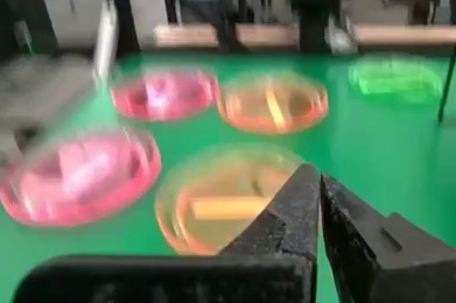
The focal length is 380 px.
- Up-down offset from the TCP line to the pink plate at (81, 180), per the wrist camera in mm? Answer in JSON. Positive means down.
- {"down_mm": 151}
- Side offset from my fingertips to the pink plate at (81, 180) in mm? Answer in JSON. Count left as positive.
- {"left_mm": 218}
